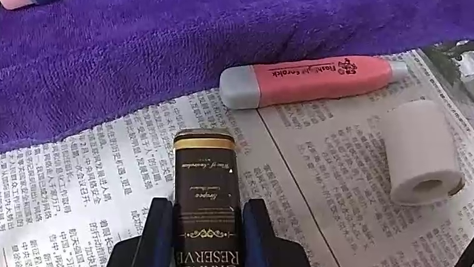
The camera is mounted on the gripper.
Pulling the white paper roll to centre it in the picture: is the trailing edge its right or left side?
Right.

If the image were mistakenly rotated a full 360 degrees, which side of centre would the white paper roll land on, right or left?
Right.

